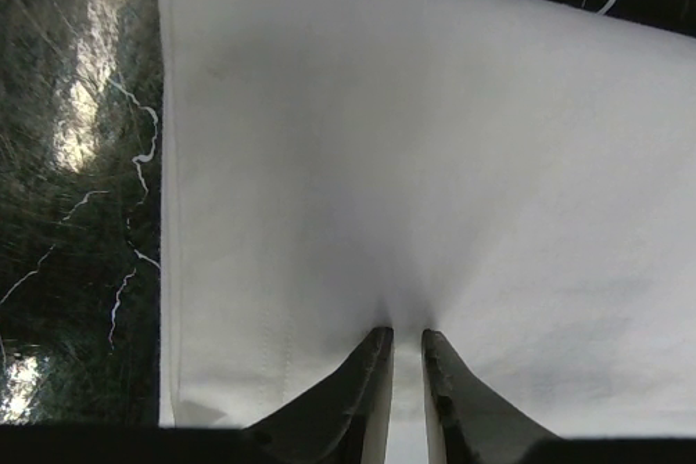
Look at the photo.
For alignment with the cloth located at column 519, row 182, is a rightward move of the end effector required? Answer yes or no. Yes.
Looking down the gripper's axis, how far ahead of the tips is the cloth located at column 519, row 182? 0.7 in.
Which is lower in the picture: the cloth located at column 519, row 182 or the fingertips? The fingertips.
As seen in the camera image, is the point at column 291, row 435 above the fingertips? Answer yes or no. No.
